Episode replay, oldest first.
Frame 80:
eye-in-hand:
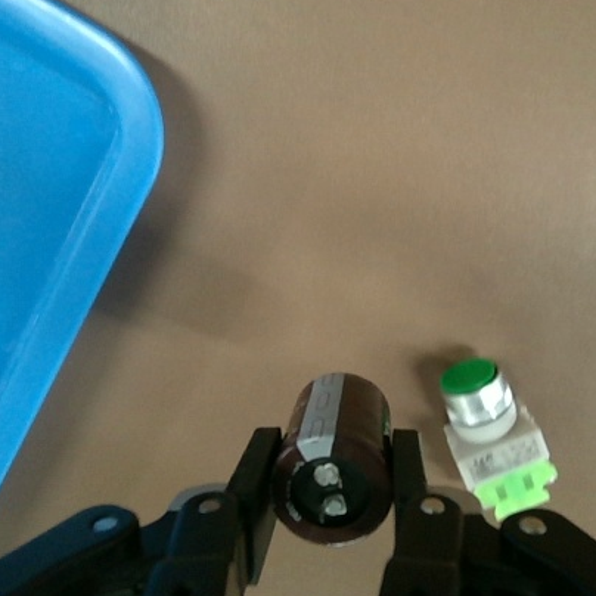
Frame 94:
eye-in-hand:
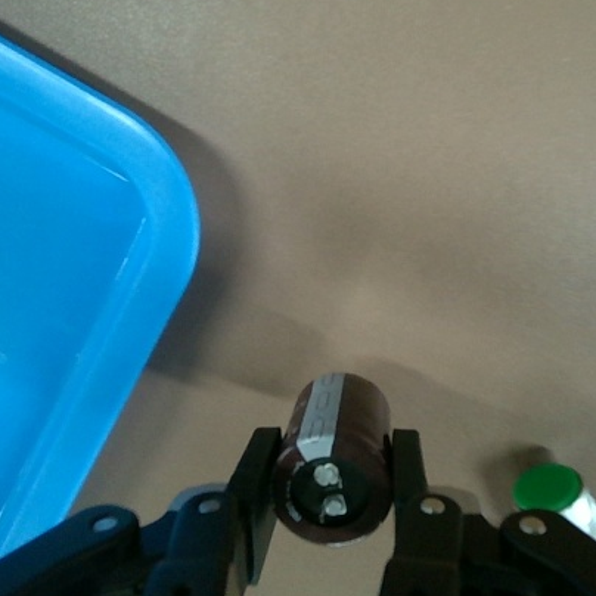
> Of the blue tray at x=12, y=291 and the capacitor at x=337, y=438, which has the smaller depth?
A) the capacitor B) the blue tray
A) the capacitor
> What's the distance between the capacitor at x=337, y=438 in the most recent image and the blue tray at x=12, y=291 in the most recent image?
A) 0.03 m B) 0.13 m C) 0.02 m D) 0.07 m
B) 0.13 m
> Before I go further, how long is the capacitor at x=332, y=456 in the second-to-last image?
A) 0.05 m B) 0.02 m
A) 0.05 m
